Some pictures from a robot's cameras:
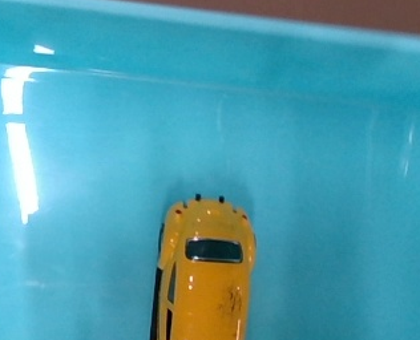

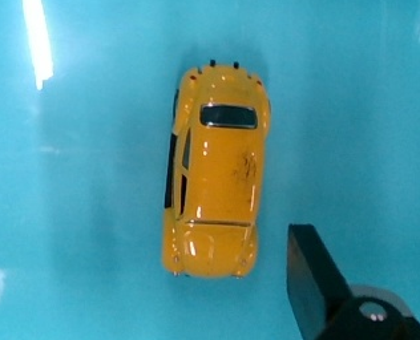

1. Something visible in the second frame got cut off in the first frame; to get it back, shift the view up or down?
Down.
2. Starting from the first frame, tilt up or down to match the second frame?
Down.
